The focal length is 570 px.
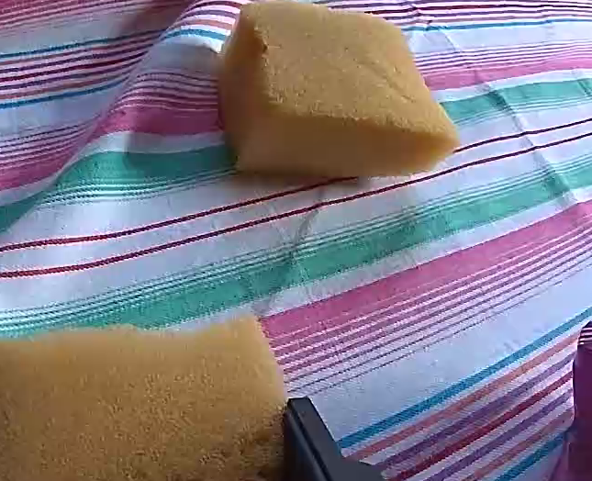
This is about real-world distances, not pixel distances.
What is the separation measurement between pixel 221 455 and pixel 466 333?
97mm

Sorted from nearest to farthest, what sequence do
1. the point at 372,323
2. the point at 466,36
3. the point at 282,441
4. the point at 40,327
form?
the point at 282,441 → the point at 40,327 → the point at 372,323 → the point at 466,36

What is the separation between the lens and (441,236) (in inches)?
7.38

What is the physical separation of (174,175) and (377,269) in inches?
2.72

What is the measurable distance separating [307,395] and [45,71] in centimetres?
14.9

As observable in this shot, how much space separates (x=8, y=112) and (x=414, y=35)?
0.609ft

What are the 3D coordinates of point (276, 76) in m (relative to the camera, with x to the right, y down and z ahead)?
(-0.004, -0.048, 0.162)

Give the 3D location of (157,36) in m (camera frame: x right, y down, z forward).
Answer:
(-0.050, -0.080, 0.204)

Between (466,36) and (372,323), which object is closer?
(372,323)

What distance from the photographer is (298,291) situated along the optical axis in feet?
0.530

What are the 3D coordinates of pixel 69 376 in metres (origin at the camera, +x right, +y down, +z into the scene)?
(-0.040, 0.025, 0.094)

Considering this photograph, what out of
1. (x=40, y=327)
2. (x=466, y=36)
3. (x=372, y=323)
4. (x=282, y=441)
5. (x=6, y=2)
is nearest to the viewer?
(x=282, y=441)

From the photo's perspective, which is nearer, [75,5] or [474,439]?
[474,439]

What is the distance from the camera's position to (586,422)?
0.446 feet

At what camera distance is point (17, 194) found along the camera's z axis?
0.498ft

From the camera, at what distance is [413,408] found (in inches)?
5.89

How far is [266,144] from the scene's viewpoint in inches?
6.60

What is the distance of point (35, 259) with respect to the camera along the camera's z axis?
136 millimetres

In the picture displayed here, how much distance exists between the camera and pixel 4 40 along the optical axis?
0.192 metres

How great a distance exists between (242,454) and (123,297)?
2.45 inches

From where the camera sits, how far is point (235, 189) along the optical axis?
0.176 meters

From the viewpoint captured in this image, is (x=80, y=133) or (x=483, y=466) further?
(x=80, y=133)
